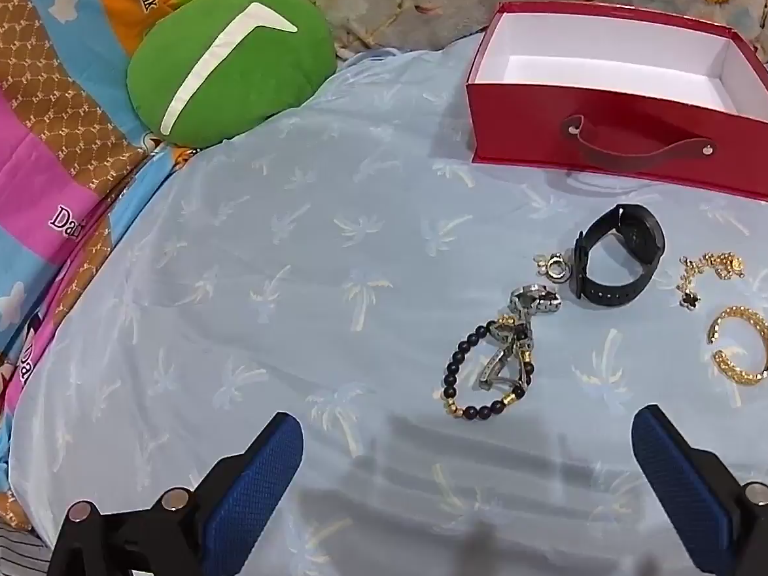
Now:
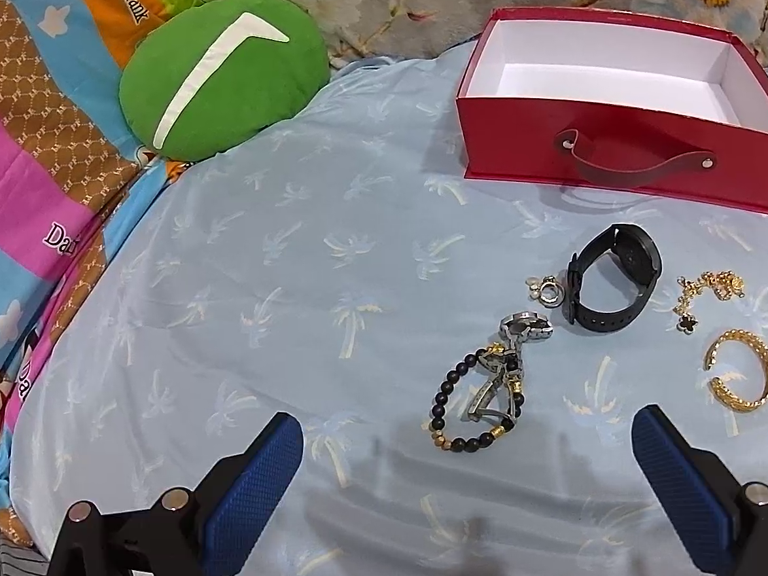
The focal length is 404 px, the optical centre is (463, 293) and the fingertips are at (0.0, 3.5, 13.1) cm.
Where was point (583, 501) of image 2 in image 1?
[593, 468]
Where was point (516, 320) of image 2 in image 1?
[526, 292]
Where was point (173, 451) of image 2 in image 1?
[179, 428]
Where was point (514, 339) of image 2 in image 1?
[524, 311]
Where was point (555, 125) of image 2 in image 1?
[561, 111]
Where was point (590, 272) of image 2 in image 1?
[595, 250]
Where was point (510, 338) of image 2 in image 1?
[520, 310]
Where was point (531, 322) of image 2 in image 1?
[540, 294]
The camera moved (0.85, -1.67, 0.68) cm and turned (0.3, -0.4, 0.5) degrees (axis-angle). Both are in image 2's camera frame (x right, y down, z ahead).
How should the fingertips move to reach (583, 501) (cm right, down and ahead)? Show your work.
Match in image 1: (593, 468)
Lens distortion: too large to triangulate
Estimated depth ≈ 19.6 cm
Right of the camera ≈ 6.6 cm
Down from the camera ≈ 11.6 cm
Offset = (right, down, depth) − fingertips = (6.6, 11.6, 19.6) − (0.0, 3.5, 13.1) = (6.6, 8.1, 6.5) cm
Between the fingers? no
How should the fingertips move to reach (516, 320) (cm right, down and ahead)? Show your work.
Match in image 1: (526, 292)
Lens distortion: small
With the camera's turn undone = (526, 292) rotated by (-0.3, 0.4, -0.5) degrees = (529, 294)
Parallax in y = 294 − 320 = -26 px
Pixels from centre = 294 − 293 = 1 px
Depth = (focal length × move down − pixels from centre × move ahead) ÷ parallax = (404 × (-1.67) − 1 × 0.68) ÷ (-26) = (-674.68 − 0.68) ÷ (-26) = -675.36 ÷ (-26) = 26.0 cm
Right of the camera = (x − centre x) × depth ÷ focal length = (516 − 463) × 26.0 ÷ 404 = 3.4 cm
Down from the camera = (y − centre y) × depth ÷ focal length = (320 − 293) × 26.0 ÷ 404 = 1.7 cm
Offset = (right, down, depth) − fingertips = (3.4, 1.7, 26.0) − (0.0, 3.5, 13.1) = (3.4, -1.8, 12.9) cm
Between the fingers? no
